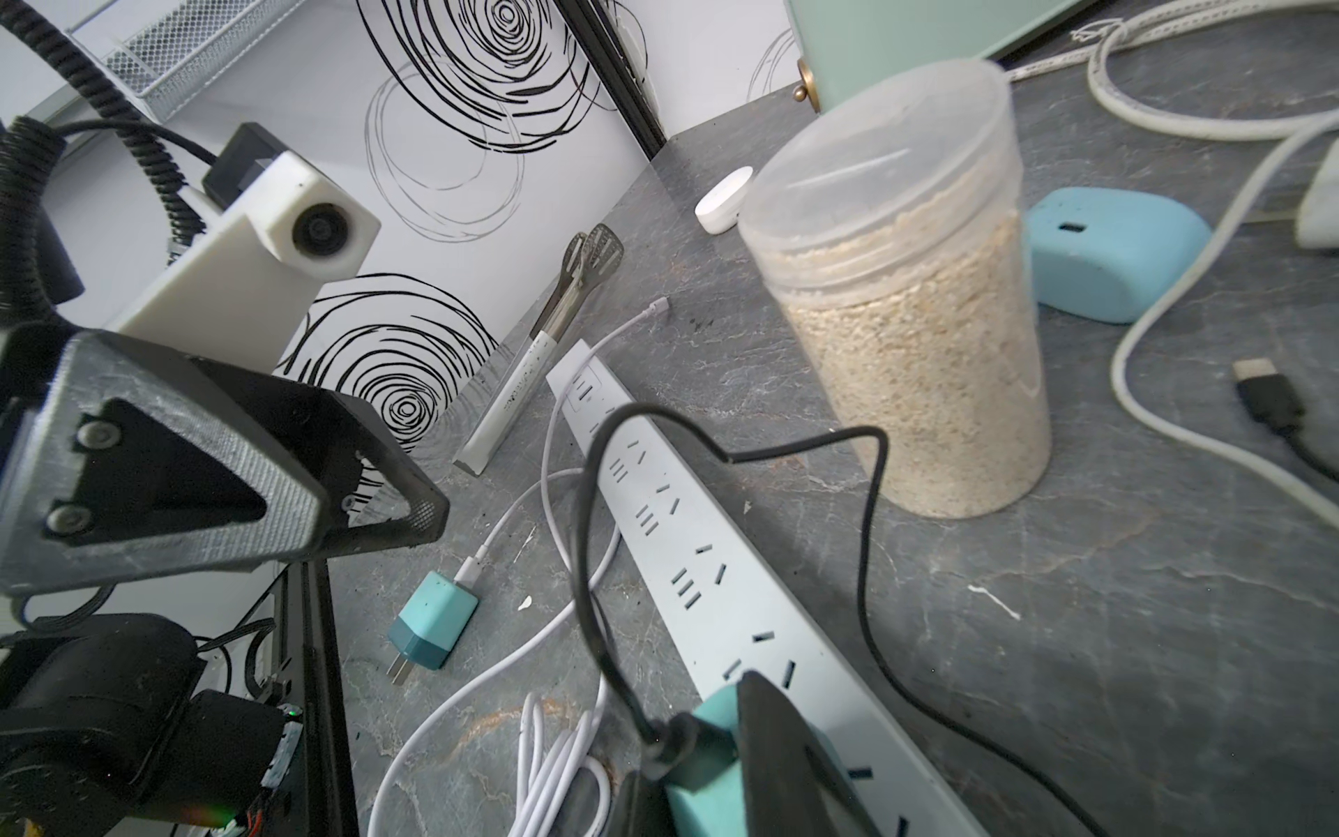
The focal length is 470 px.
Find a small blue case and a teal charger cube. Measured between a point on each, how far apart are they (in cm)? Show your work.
Small blue case: pixel (1118, 242), depth ≈ 17.0 cm
Teal charger cube: pixel (429, 623), depth ≈ 29.4 cm
Offset in the image plane ≈ 36.0 cm
Depth offset = 29.4 - 17.0 = 12.4 cm
Straight-line distance = sqrt(offset in the image plane^2 + depth offset^2) = sqrt(36.0^2 + 12.4^2) = 38.1 cm
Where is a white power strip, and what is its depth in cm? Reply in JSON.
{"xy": [736, 623], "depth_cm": 16.0}
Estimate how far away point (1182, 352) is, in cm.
16.6
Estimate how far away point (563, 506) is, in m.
0.32
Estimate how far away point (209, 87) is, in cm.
45.3
